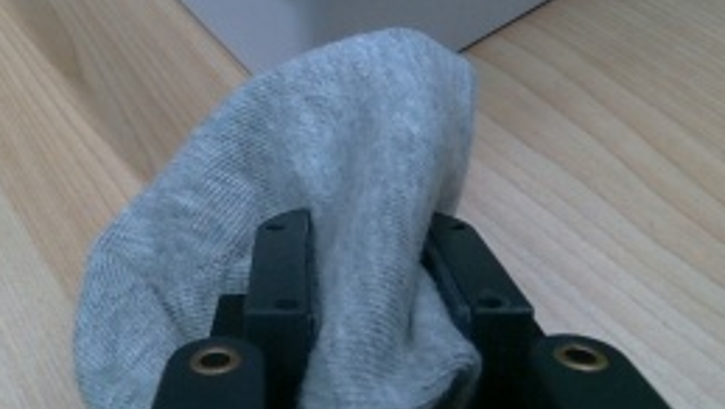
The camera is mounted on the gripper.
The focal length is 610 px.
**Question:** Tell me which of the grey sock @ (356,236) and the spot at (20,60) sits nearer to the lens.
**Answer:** The grey sock @ (356,236) is closer.

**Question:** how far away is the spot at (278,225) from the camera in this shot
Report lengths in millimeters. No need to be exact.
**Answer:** The camera is 94 mm from the spot at (278,225).

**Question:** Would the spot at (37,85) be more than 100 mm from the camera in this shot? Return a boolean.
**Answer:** true

